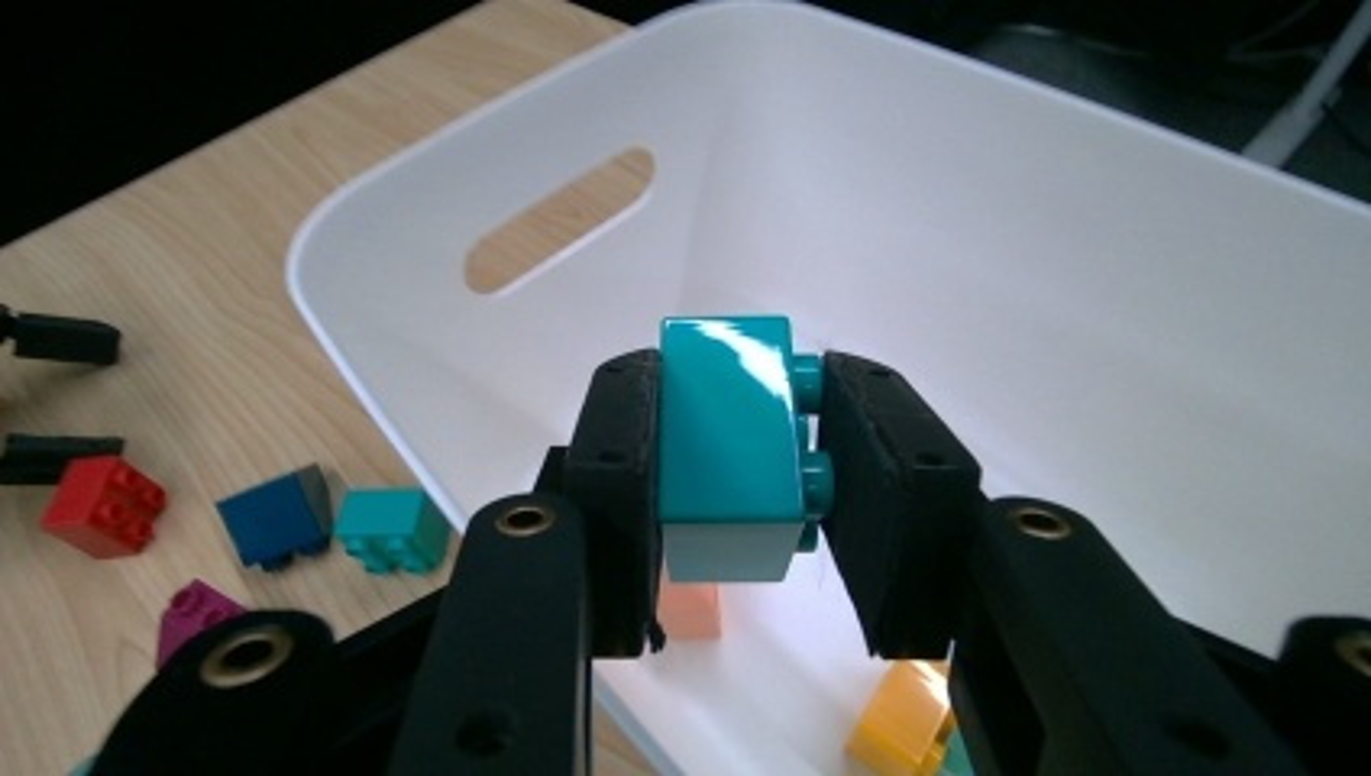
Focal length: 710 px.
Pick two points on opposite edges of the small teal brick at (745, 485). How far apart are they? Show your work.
Real size ≈ 4.1 cm
Edge pixels: (745, 318), (745, 580)
Size in pixels = 580 - 318 = 262 px
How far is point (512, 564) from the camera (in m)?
0.065
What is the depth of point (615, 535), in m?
0.076
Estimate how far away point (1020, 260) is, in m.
0.221
